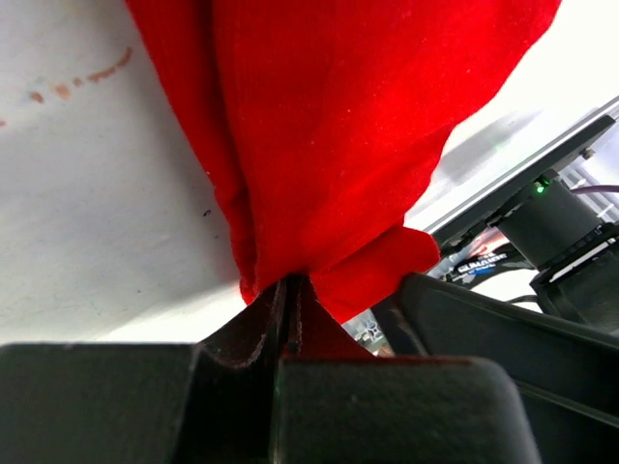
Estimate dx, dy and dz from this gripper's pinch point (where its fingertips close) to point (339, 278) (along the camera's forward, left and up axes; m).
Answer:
(0.001, -0.018, 0.000)

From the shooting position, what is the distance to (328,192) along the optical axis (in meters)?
0.094

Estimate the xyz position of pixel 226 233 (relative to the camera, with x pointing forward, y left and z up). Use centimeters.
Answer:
(10.3, 2.2, 0.0)

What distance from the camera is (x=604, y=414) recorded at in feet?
0.383

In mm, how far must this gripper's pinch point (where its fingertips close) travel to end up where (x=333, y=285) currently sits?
16

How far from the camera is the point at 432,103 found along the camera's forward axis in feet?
0.300

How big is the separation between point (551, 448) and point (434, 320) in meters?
0.052

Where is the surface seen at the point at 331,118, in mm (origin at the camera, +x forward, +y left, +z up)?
(75, -5, 23)

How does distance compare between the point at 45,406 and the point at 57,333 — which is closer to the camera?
the point at 45,406

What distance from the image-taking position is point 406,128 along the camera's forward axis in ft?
0.303

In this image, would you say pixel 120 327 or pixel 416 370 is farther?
pixel 120 327

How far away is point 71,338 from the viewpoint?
0.099m

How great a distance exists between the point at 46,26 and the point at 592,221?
14.39 inches

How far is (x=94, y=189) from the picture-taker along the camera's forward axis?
0.206 ft

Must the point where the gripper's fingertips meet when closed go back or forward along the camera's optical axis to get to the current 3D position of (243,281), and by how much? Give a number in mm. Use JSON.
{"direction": "back", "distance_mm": 21}

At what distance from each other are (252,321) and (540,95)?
6.86 inches

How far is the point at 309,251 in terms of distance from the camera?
117 mm

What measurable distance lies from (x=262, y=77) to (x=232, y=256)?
2.61 inches

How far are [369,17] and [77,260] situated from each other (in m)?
0.070

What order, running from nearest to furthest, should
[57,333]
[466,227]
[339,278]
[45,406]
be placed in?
[45,406] < [57,333] < [339,278] < [466,227]

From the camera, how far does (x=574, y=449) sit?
119 mm

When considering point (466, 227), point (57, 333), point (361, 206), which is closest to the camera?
point (57, 333)

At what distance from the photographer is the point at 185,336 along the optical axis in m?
0.152

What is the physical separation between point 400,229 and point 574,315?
224mm

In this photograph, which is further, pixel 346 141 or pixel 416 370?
pixel 346 141

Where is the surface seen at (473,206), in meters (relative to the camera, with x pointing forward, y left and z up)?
(0.297, -0.130, 0.022)

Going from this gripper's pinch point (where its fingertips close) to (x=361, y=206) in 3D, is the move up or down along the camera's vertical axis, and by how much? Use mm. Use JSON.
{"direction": "up", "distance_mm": 26}
